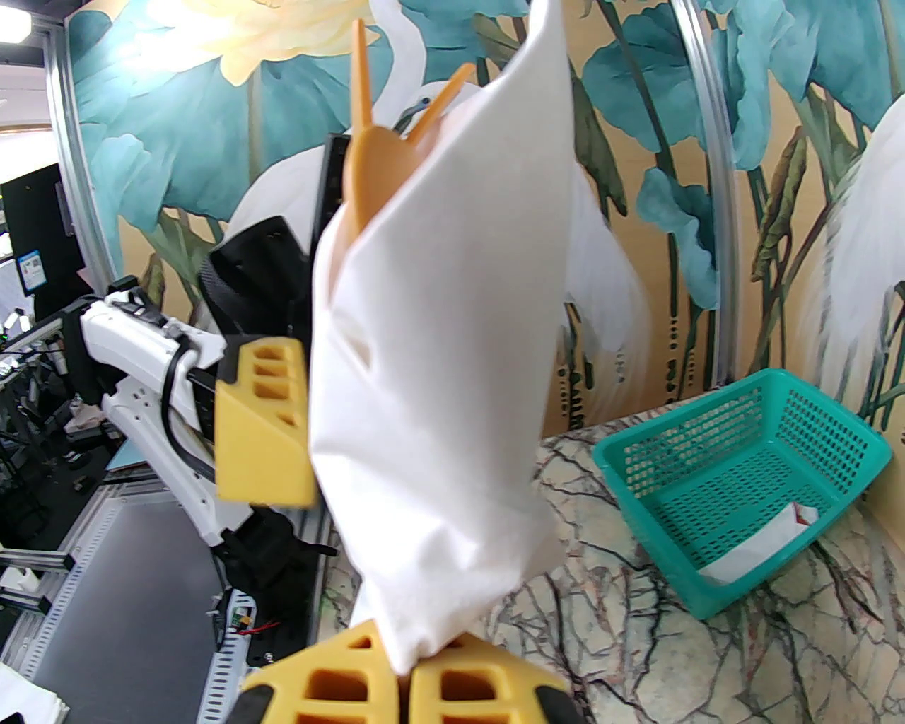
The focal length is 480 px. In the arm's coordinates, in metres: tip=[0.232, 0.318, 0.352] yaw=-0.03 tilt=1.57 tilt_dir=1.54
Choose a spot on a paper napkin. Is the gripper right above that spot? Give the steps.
Paper napkin: at (438, 353)
Where the gripper would land: (418, 602)
Error right in the image ≈ 0.013 m
Error up in the image ≈ -0.003 m
Image right, in the arm's axes = (cos(yaw), sin(yaw)) = (cos(-0.03), sin(-0.03)) = (1.000, -0.030)
Image up, in the arm's axes = (-sin(yaw), cos(yaw)) = (0.030, 1.000)
Move = error right * image right + error up * image up = 0.013 * (1.000, -0.030) + (-0.003) * (0.030, 1.000) = (0.013, -0.003) m
New position = tip + move = (0.232, 0.318) + (0.013, -0.003) = (0.245, 0.315) m
Distance to move = sqrt(0.013^2 + (-0.003)^2) = 0.013 m
Lined up (within 0.02 m)? 0.013 < 0.02, so yes
